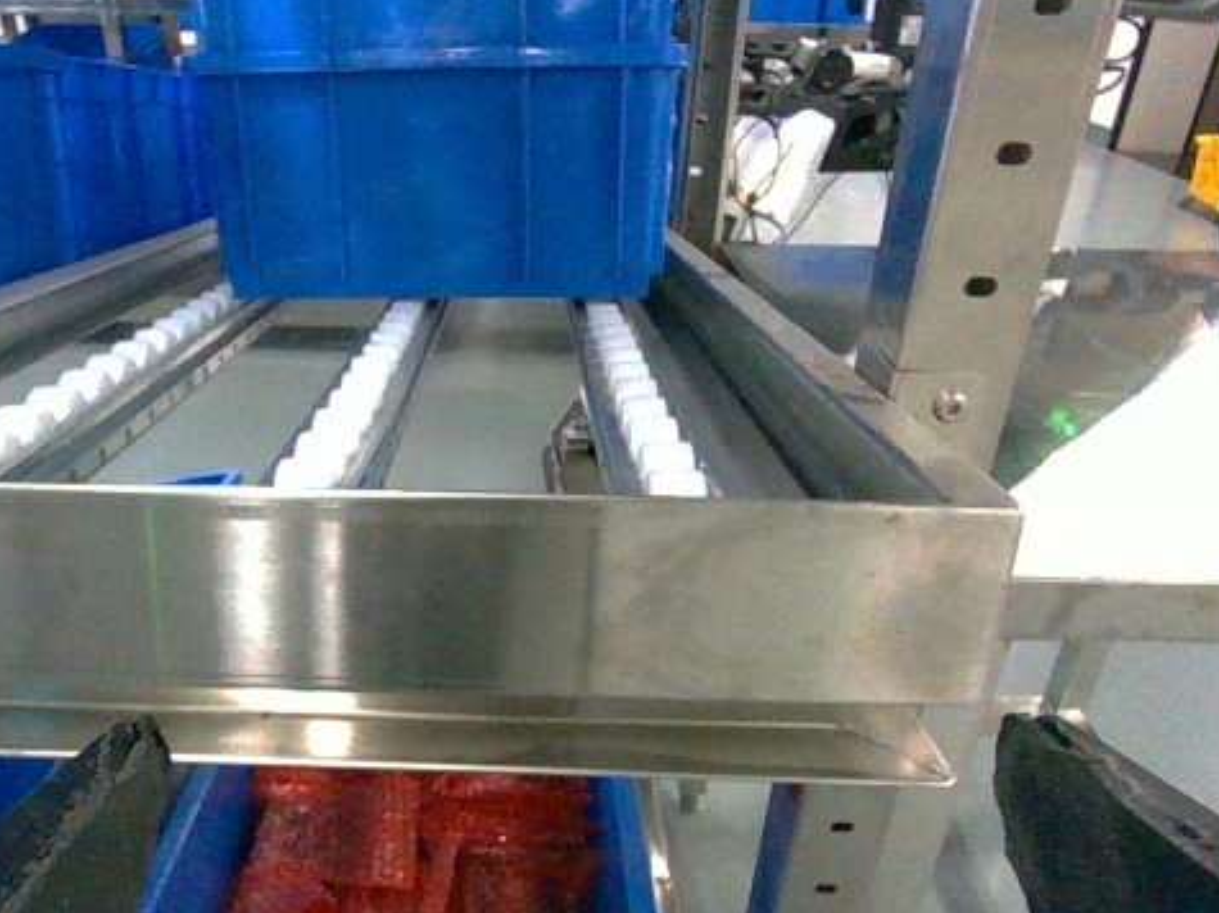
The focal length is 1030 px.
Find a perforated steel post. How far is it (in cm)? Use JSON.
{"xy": [979, 175], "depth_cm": 38.9}
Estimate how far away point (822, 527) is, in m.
0.305
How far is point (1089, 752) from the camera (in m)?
0.099
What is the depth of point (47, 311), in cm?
67.0
